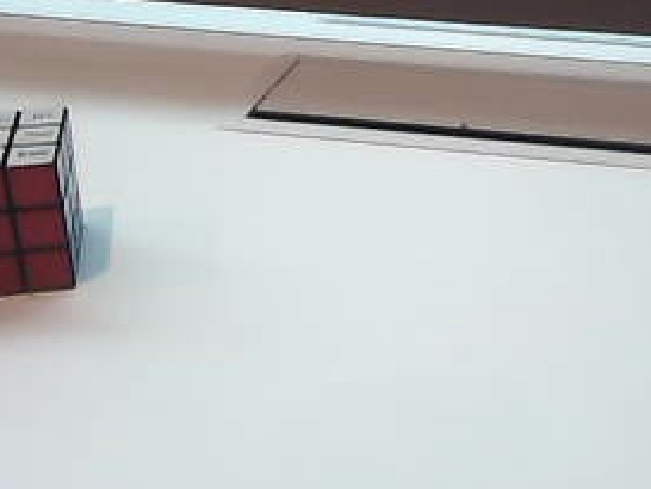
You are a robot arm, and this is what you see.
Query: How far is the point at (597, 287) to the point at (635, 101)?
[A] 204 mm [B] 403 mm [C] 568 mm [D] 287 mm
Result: [A] 204 mm
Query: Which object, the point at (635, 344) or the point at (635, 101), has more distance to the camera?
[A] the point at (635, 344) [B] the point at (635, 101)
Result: [B] the point at (635, 101)
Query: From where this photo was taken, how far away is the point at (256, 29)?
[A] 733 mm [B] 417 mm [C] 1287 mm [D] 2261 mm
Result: [A] 733 mm
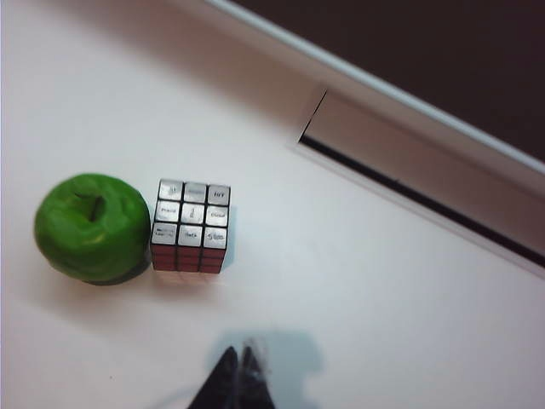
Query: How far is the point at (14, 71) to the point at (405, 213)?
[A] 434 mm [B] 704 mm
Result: [A] 434 mm
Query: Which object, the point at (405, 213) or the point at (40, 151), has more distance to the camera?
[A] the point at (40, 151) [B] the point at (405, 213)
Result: [B] the point at (405, 213)
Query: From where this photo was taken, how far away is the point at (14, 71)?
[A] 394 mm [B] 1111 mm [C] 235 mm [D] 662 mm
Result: [A] 394 mm
